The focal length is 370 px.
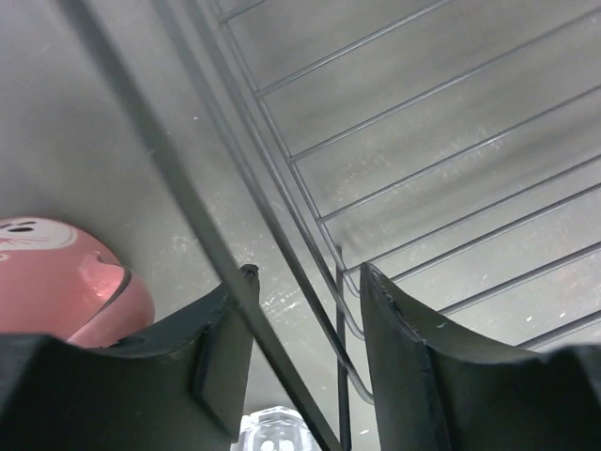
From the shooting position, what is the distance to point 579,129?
0.183m

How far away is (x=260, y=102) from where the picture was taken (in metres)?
0.169

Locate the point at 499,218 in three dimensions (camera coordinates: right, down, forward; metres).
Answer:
(0.105, -0.004, 0.198)

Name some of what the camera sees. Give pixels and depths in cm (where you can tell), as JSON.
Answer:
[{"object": "clear cup", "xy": [271, 429]}, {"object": "pink mug", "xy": [66, 287], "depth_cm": 14.5}]

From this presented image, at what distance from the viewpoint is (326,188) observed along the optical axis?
0.186 meters

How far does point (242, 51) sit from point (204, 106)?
0.030 meters

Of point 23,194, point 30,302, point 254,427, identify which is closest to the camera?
point 30,302

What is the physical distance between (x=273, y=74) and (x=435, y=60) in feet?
0.244

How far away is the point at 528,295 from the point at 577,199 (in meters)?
0.061

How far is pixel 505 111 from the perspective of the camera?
0.178 metres

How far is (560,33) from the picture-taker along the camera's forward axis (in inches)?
6.57

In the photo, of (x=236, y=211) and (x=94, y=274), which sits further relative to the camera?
(x=236, y=211)

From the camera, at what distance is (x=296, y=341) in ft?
0.715

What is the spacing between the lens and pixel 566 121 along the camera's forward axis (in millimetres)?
182

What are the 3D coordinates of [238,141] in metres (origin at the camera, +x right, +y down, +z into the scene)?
(-0.032, -0.040, 0.175)

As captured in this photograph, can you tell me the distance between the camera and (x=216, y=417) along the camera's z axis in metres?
0.085

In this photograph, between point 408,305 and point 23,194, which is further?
point 23,194

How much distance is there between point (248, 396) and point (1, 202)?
172mm
